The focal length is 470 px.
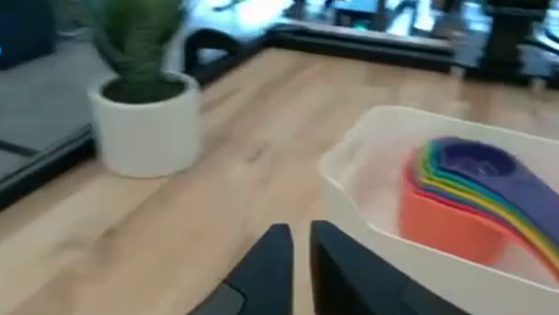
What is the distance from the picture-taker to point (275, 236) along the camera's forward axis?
98 millimetres

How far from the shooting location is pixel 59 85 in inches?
120.55

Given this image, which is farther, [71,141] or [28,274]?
[71,141]

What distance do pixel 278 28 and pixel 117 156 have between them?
0.511 m

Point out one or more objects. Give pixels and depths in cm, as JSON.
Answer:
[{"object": "measuring cups", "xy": [495, 203], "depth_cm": 28.8}]

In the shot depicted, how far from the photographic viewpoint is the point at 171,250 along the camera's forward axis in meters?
0.349

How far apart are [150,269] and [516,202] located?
24.5 centimetres

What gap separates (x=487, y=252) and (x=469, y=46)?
0.548m

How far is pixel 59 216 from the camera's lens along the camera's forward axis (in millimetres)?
382

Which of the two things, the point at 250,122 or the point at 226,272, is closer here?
the point at 226,272

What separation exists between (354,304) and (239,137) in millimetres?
455

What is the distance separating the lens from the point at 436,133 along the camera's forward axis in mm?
355

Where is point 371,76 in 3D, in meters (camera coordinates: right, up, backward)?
(0.138, 0.122, -0.717)

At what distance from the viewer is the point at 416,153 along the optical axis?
1.154 ft

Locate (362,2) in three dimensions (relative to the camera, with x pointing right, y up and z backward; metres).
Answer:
(0.603, 1.135, -3.445)

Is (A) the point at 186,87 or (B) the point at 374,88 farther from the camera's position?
(B) the point at 374,88

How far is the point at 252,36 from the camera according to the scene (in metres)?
0.788

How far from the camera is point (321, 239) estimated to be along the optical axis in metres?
0.095
